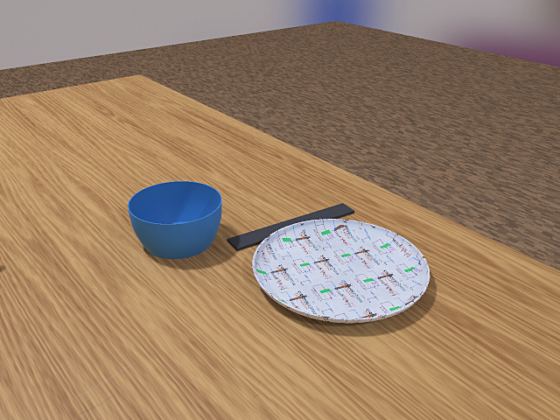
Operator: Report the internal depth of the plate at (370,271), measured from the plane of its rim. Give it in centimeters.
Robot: 1.4
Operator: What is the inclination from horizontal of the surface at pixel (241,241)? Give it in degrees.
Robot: 2
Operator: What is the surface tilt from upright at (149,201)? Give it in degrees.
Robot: 8
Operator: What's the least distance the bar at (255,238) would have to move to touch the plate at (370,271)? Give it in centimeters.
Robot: 1.3
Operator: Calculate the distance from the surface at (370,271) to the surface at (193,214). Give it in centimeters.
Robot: 24.6
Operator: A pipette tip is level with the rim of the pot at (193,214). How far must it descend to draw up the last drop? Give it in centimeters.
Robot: 5.3
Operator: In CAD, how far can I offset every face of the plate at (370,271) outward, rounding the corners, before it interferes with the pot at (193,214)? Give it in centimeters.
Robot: 5.7
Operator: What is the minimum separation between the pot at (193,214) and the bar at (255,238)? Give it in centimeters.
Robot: 1.5
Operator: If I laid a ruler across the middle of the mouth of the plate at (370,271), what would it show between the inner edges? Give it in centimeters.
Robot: 19.3
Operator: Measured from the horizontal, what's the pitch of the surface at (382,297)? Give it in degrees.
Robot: 0
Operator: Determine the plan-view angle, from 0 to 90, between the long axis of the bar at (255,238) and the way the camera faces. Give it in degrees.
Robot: 57
